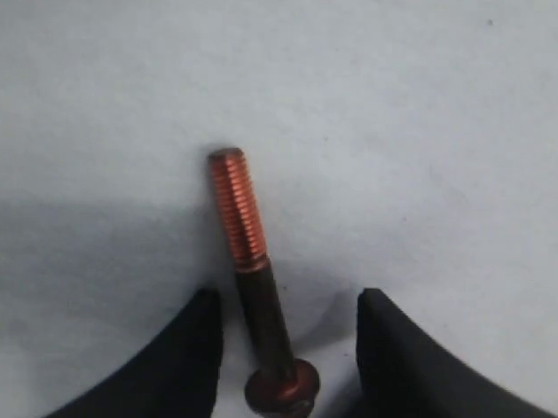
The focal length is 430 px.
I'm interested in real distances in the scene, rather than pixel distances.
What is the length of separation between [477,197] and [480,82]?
30mm

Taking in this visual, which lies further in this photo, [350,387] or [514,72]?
[350,387]

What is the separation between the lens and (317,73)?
100mm

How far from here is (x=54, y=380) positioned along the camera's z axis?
118 millimetres

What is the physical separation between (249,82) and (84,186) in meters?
0.045

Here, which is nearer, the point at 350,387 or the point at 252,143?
the point at 252,143

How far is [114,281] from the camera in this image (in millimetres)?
111

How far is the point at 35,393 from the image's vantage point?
11.8cm

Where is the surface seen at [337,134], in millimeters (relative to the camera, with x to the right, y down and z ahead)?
(14, -18, 106)

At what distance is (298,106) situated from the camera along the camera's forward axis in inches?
4.02

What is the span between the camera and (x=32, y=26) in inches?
3.51

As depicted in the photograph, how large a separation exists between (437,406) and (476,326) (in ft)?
0.236

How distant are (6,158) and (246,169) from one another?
5.3 centimetres

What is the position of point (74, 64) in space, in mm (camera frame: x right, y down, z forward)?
(-43, -31, 93)

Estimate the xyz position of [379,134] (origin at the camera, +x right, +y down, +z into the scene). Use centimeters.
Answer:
(2.5, -1.9, 10.7)

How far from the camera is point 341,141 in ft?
0.350

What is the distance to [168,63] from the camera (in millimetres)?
95

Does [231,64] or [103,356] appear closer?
[231,64]

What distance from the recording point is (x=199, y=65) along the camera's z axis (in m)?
0.096

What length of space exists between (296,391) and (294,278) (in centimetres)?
2.8
